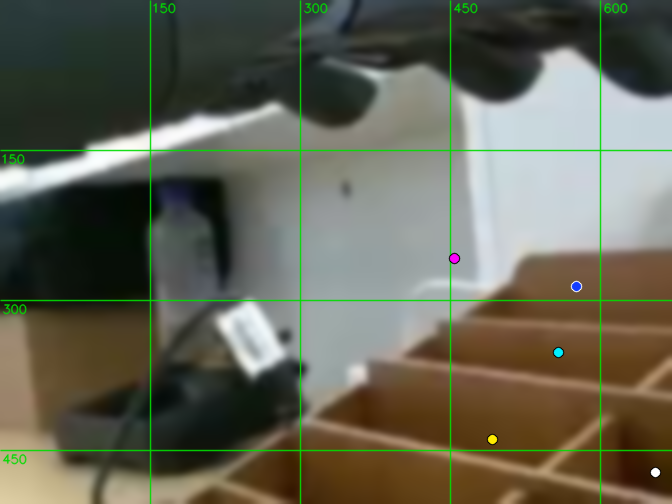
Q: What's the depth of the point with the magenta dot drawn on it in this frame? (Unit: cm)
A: 78.4 cm.
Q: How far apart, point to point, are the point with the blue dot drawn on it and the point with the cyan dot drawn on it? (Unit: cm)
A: 3.6 cm.
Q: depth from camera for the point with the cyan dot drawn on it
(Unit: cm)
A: 26.2 cm.
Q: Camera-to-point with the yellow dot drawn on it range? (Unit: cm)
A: 24.8 cm.
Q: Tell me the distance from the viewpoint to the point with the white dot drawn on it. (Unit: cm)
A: 20.7 cm.
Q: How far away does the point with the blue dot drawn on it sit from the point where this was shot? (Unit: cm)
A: 29.3 cm.
